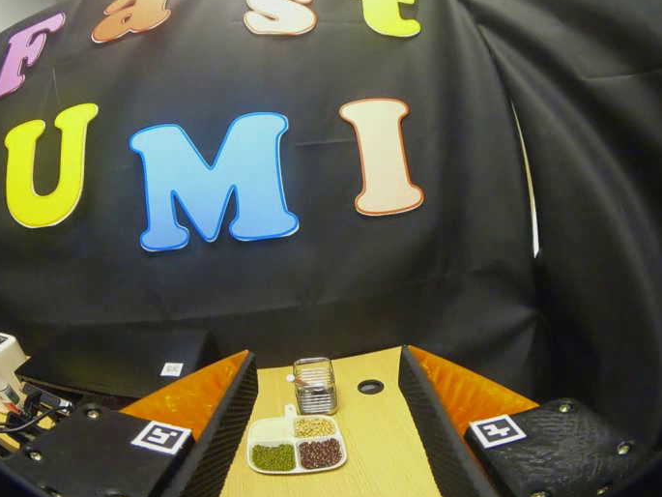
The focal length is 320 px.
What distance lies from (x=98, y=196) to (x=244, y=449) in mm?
647

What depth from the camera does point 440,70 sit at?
69.8 cm

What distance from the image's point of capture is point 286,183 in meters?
0.648

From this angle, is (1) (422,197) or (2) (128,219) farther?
(1) (422,197)

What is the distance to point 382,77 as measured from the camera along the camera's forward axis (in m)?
0.668

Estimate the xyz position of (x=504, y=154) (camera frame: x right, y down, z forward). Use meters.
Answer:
(0.484, -0.284, 0.721)

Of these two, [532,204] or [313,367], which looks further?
[532,204]

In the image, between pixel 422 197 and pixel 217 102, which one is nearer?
pixel 217 102

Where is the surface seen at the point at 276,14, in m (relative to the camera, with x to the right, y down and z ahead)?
(-0.138, -0.691, 0.583)

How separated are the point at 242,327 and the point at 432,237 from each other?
20.41 inches

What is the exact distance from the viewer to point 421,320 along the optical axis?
773 mm

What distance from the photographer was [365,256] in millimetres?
713

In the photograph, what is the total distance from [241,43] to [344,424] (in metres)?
0.961

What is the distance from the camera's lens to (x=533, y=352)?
2.573 ft

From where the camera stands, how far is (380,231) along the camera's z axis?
713 mm

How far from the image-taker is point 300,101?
24.81 inches

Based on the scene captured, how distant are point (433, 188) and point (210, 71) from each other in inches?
24.91
